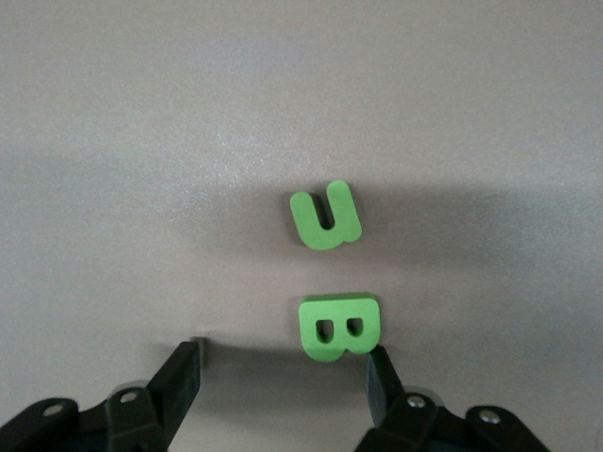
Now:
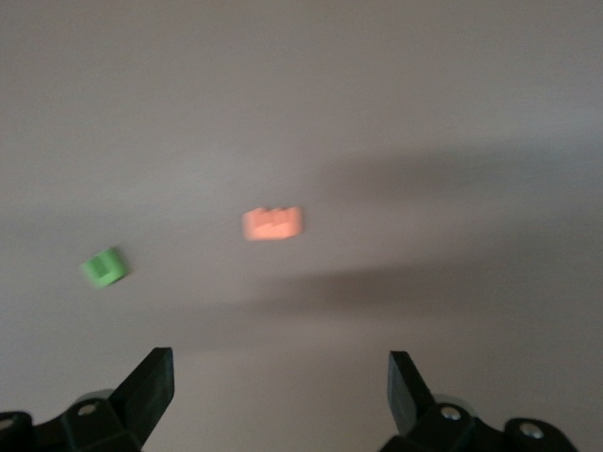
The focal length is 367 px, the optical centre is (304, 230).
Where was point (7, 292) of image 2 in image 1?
[121, 215]
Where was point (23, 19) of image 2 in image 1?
out of view
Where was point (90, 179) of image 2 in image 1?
[356, 37]
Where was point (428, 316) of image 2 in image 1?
out of view
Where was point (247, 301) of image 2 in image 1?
[590, 333]
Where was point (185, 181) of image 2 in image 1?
[545, 83]
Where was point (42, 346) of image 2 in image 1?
[160, 330]
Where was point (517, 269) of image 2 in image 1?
out of view
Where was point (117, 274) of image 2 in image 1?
[359, 228]
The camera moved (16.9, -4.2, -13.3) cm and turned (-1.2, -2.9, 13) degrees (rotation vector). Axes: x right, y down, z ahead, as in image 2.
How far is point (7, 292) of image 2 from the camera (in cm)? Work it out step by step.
Same point in image 1: (121, 215)
Lens distortion: small
With the camera's turn undone = (121, 215) rotated by (1.2, 2.9, -13) degrees = (144, 246)
Disparity in x = 144 - 7 = 137 px
Pixels from centre = 144 - 304 = -160 px
Depth = (focal length × move right - pixels from centre × move ahead) / disparity = (367 × 16.9 - (-160) × (-13.3)) / 137 = (6202.3 - 2128) / 137 = 4074.3 / 137 = 29.7 cm
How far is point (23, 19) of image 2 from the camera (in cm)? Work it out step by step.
Same point in image 1: out of view, so can't triangulate
Depth by eye ≈ 26.0 cm
